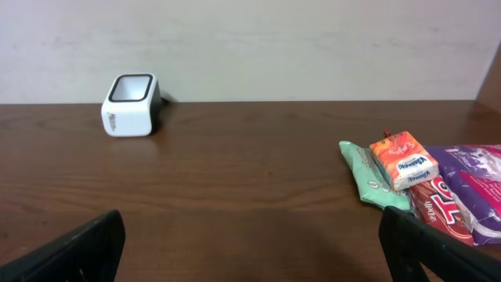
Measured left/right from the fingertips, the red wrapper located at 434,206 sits 8.1 inches right.
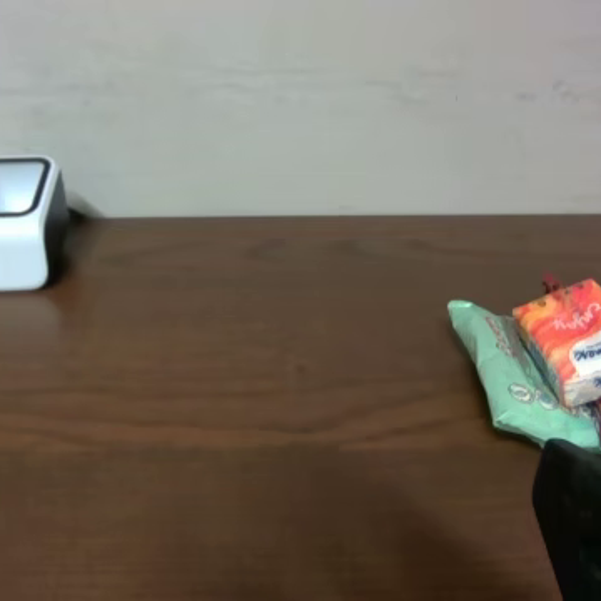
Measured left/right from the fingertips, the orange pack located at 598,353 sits 7.6 inches right.
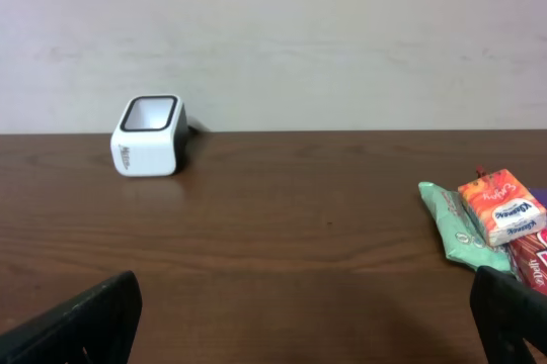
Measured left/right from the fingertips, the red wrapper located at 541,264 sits 8.2 inches right.
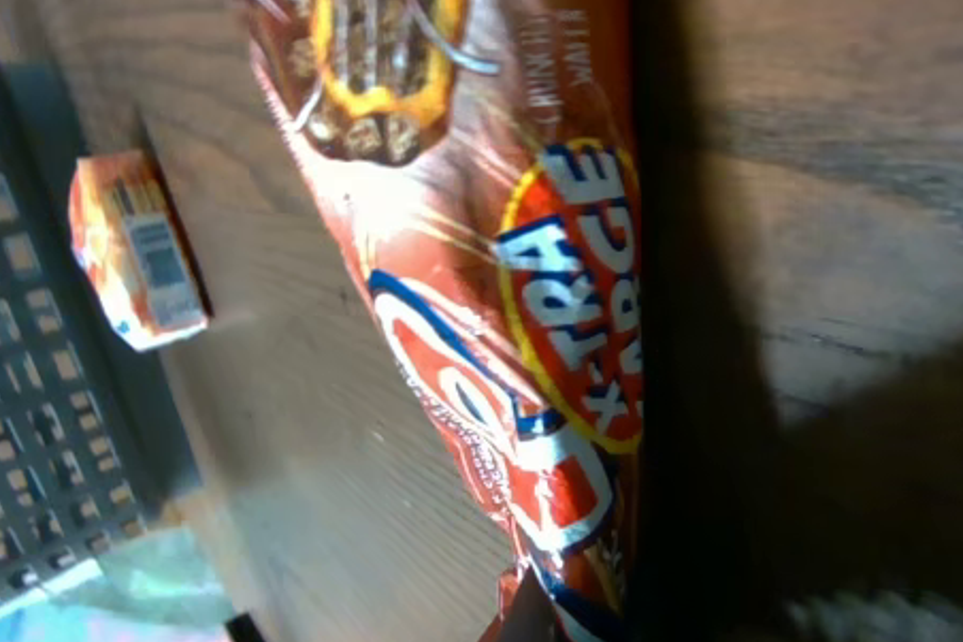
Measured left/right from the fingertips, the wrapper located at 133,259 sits 7.0 inches left.
